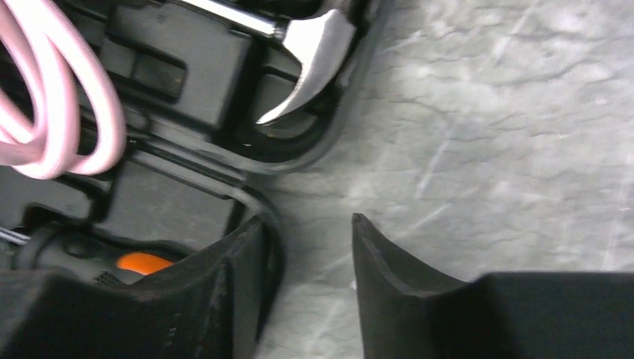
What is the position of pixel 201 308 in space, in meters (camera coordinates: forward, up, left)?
(0.069, -0.028, 0.026)

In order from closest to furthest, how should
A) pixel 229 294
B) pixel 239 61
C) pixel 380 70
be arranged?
pixel 229 294, pixel 239 61, pixel 380 70

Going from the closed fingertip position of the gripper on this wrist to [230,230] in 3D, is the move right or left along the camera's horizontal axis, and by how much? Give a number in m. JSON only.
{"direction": "left", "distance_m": 0.033}

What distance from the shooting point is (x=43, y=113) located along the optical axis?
10.9 centimetres

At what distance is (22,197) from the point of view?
138 millimetres

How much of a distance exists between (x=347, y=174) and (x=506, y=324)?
0.412ft

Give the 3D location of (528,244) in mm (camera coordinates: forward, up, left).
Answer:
(157, -33, -100)

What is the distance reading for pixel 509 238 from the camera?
15.7cm

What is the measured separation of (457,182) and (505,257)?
0.045 m

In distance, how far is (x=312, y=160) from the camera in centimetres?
13.6

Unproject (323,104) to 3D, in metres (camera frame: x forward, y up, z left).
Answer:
(0.137, 0.031, 0.000)

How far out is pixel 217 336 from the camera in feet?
0.262

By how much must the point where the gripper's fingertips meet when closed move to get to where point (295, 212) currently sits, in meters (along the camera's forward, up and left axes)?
(0.011, 0.002, 0.008)

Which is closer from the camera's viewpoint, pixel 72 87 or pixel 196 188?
pixel 72 87

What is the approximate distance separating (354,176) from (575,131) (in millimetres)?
103

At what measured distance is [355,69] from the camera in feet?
0.415

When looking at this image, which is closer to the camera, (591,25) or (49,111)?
(49,111)

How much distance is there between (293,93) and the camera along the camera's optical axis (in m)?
0.128

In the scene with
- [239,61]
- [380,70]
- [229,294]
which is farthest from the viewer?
[380,70]

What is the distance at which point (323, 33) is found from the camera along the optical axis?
0.122 m

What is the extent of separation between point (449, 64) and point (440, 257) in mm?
92

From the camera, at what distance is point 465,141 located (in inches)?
5.93

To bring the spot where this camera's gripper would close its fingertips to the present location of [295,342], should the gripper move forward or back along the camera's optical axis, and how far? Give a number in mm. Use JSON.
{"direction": "forward", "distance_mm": 22}

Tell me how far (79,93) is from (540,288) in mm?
145

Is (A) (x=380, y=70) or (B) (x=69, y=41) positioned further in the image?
(A) (x=380, y=70)

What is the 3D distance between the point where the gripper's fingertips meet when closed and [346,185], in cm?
2.4
